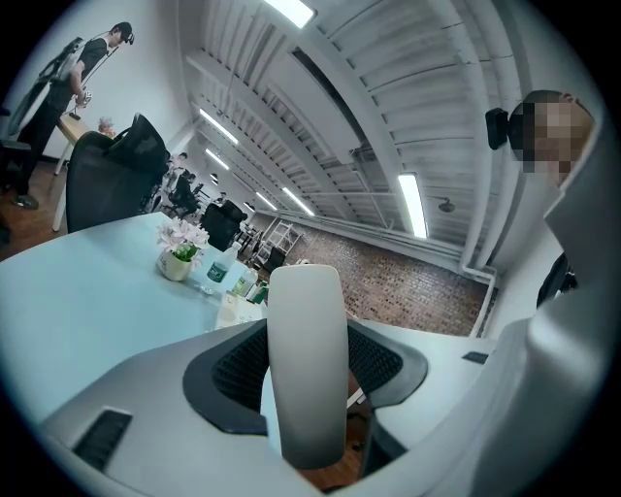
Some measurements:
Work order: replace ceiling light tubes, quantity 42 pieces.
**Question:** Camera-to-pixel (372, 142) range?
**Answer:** 5 feet

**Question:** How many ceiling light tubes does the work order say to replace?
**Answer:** The work order says to replace 42 pieces.

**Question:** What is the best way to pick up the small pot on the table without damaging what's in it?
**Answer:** Grip the pot, not the petals.

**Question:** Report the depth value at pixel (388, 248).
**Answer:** 10 feet

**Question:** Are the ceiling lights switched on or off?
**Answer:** The ceiling lights are switched on.

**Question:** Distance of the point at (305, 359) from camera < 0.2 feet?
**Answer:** Nope

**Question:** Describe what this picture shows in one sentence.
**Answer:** A wide-angle view from a gripper shows an office-like room with a pale table holding potted pink flowers and a bottle, dark chairs, several people, a brick wall and a white beamed ceiling.

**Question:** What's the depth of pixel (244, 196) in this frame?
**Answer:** 17 feet

